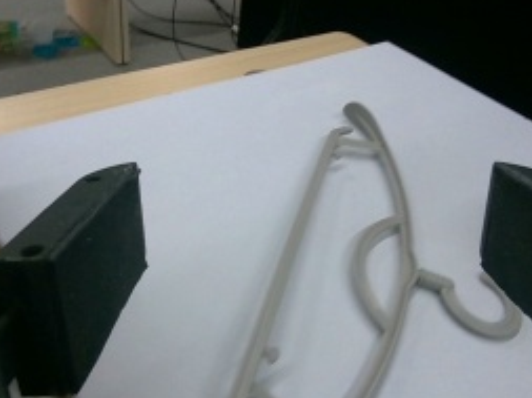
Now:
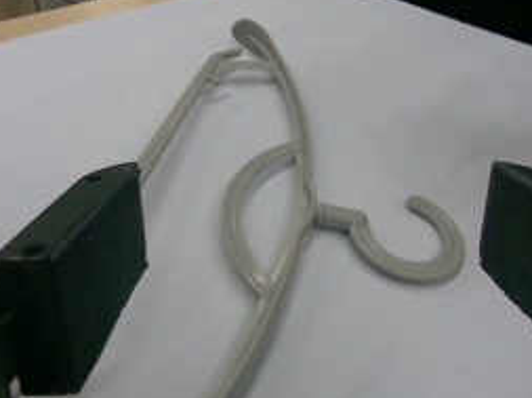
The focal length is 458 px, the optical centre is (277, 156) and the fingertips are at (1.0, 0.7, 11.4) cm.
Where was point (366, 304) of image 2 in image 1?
[453, 347]
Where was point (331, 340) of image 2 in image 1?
[430, 368]
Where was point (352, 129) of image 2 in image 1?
[438, 207]
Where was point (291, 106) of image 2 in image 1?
[393, 182]
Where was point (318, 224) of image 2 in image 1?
[419, 283]
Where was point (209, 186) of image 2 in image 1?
[338, 242]
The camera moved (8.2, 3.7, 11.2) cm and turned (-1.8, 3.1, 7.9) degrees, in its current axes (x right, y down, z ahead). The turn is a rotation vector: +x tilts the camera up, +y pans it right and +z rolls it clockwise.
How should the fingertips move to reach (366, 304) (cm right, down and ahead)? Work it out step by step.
In image 1: (453, 347)
Lens distortion: small
Corrected for the turn = (453, 347) rotated by (1.8, -3.1, -7.9) degrees = (446, 303)
Shift in x = 446 - 366 = 80 px
Pixels from centre = 446 - 277 = 169 px
Depth = (focal length * move right - pixels from centre * move ahead) / shift = (458 * 8.2 - 169 * 11.2) / 80 = (3755.6 - 1892.8) / 80 = 1862.8 / 80 = 23.3 cm
Right of the camera = (x - centre x) * depth / focal length = (366 - 277) * 23.3 / 458 = 4.5 cm
Down from the camera = (y - centre y) * depth / focal length = (304 - 156) * 23.3 / 458 = 7.5 cm
Offset = (right, down, depth) - fingertips = (4.5, 7.5, 23.3) - (1.0, 0.7, 11.4) = (3.5, 6.8, 11.9) cm
Is that point where the fingertips would close? no
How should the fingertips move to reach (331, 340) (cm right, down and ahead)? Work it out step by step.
In image 1: (430, 368)
Lens distortion: small
Corrected for the turn = (430, 368) rotated by (1.8, -3.1, -7.9) degrees = (427, 327)
Shift in x = 427 - 331 = 96 px
Pixels from centre = 427 - 277 = 150 px
Depth = (focal length * move right - pixels from centre * move ahead) / shift = (458 * 8.2 - 150 * 11.2) / 96 = (3755.6 - 1680) / 96 = 2075.6 / 96 = 21.6 cm
Right of the camera = (x - centre x) * depth / focal length = (331 - 277) * 21.6 / 458 = 2.5 cm
Down from the camera = (y - centre y) * depth / focal length = (340 - 156) * 21.6 / 458 = 8.7 cm
Offset = (right, down, depth) - fingertips = (2.5, 8.7, 21.6) - (1.0, 0.7, 11.4) = (1.5, 8.0, 10.2) cm
Is that point where the fingertips would close? no
